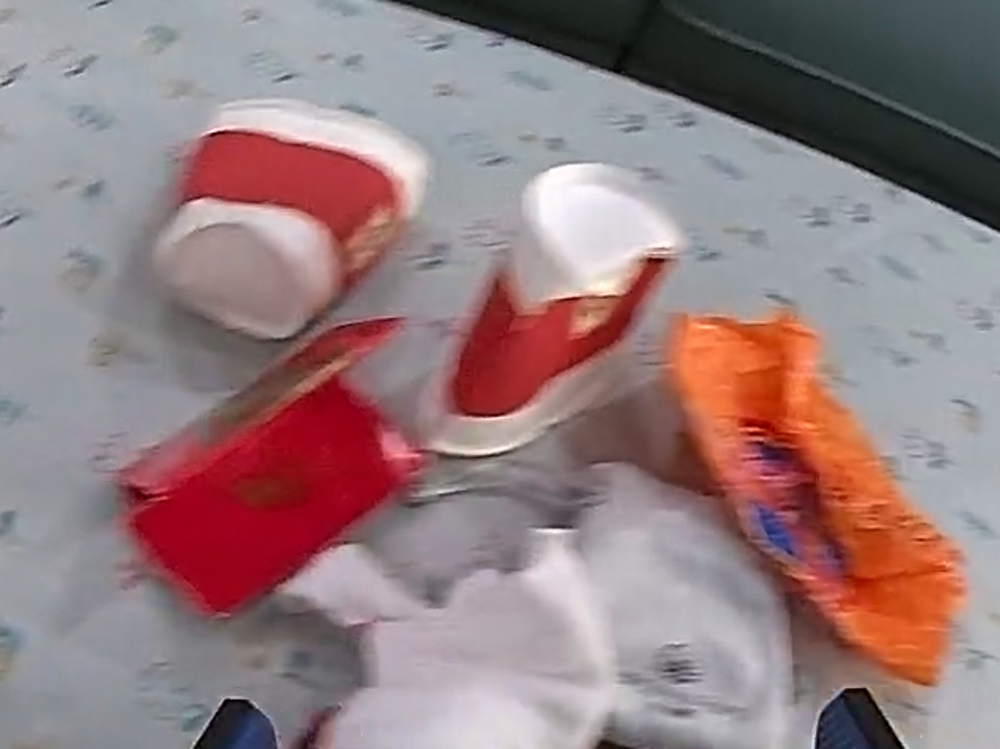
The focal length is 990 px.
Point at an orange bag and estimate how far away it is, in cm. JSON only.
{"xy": [817, 500], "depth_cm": 34.1}
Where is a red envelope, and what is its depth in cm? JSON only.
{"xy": [248, 494], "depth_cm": 28.8}
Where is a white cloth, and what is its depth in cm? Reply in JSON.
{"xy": [692, 609], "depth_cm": 29.5}
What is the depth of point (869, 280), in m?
0.433
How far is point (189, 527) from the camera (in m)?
0.275
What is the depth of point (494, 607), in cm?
24.9
